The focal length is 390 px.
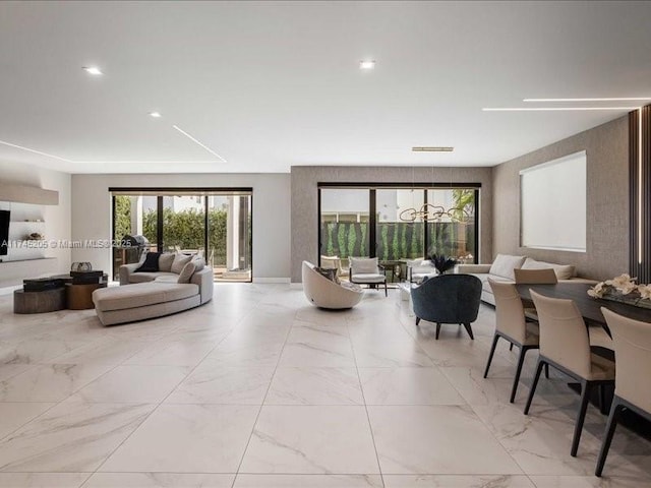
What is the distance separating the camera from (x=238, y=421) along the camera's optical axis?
2.62 metres

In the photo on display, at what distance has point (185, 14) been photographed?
2783 millimetres

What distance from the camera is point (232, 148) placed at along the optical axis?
23.4 feet

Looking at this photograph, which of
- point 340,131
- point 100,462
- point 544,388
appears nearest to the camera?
point 100,462

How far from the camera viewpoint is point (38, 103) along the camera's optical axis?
4.71 meters

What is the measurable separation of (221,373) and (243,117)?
336 centimetres

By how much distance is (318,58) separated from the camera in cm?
347

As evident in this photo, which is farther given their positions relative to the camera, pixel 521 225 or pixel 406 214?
pixel 406 214

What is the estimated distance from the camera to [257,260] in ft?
32.5

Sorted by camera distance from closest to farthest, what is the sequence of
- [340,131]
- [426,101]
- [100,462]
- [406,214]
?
[100,462], [426,101], [340,131], [406,214]

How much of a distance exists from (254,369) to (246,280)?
6735 millimetres

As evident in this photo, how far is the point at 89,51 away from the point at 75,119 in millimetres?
2457

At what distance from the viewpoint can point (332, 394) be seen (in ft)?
10.1

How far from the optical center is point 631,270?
487 centimetres

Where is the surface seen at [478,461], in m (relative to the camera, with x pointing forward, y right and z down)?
(2.19, 0.87, 1.23)

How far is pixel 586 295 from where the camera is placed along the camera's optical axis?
10.9 ft

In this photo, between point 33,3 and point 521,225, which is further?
point 521,225

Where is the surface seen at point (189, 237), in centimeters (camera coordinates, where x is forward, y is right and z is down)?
(1022, -359, -17)

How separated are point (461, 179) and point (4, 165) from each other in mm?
9987

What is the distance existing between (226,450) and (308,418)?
0.62m

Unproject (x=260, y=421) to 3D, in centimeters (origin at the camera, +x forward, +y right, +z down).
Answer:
(263, -44, 121)

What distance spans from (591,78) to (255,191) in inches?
297

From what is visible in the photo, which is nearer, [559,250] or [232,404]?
[232,404]
